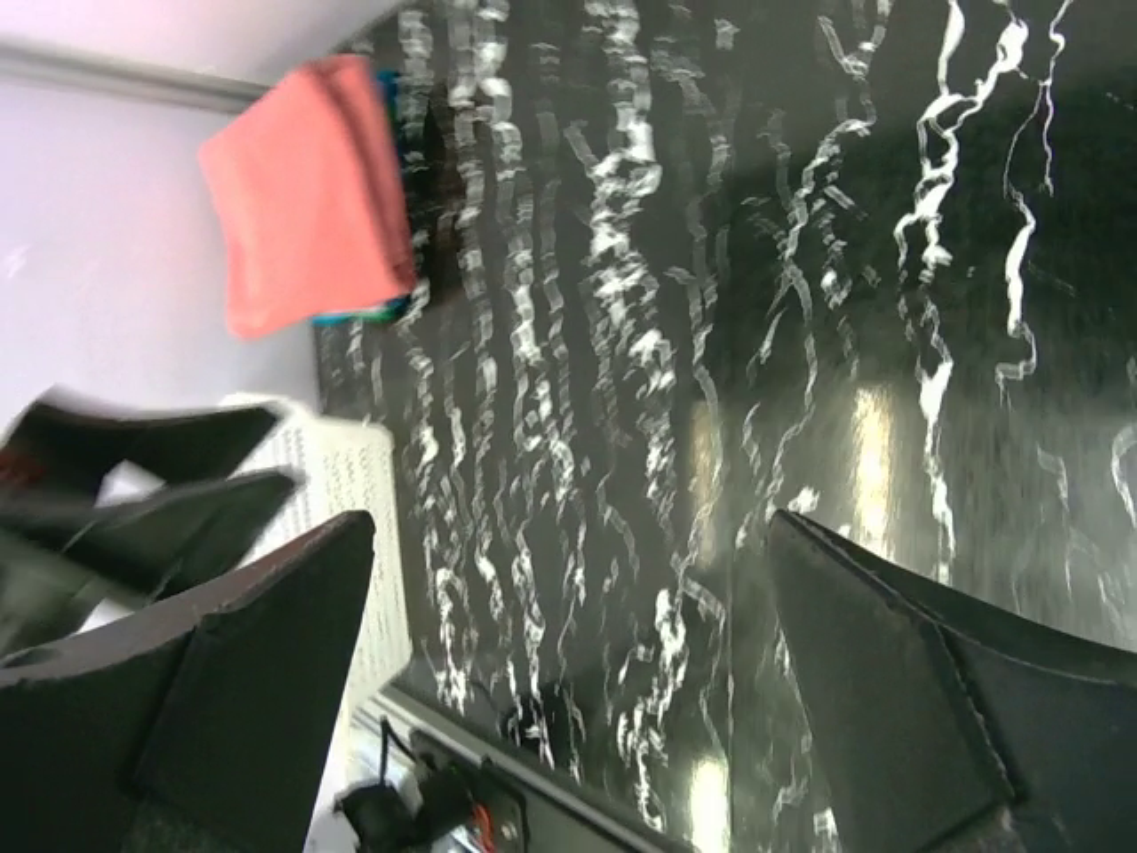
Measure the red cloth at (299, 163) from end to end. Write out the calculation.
True size ≈ 20.8 cm
Endpoints: (284, 78), (325, 311)
Size in the image = √((325 − 284)² + (311 − 78)²) = 237 px
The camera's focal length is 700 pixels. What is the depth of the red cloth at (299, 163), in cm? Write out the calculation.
Depth = focal length × true size ÷ size in the image = 700 × 20.8 ÷ 237 = 61.4 cm
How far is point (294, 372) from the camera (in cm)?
89.5
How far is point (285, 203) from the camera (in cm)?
67.0
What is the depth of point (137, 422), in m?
0.37
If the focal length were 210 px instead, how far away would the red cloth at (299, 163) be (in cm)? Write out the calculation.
Depth = focal length × true size ÷ size in the image = 210 × 20.8 ÷ 237 = 18.4 cm
